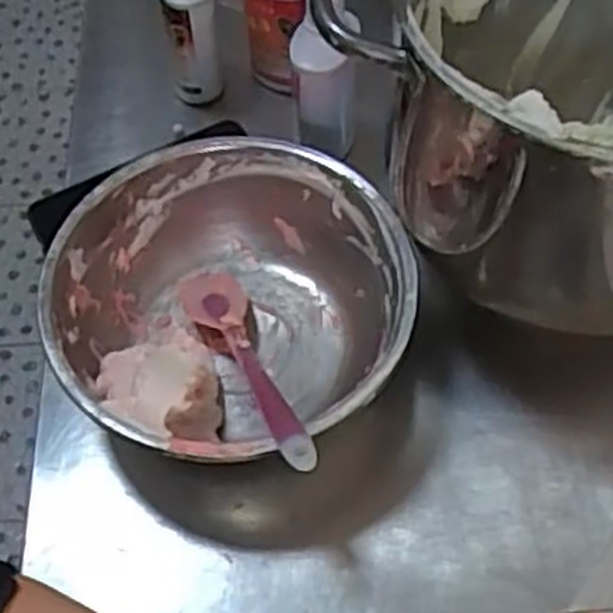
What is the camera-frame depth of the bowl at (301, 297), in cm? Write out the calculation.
Edge pixels: (37, 300), (419, 300)
True span across the view ≈ 23.3 cm
Span in pixels = 419 − 37 = 382 px
Focal length ≈ 910 px
Depth = focal length × true span ÷ span in pixels = 910 × 23.3 ÷ 382 = 55.5 cm
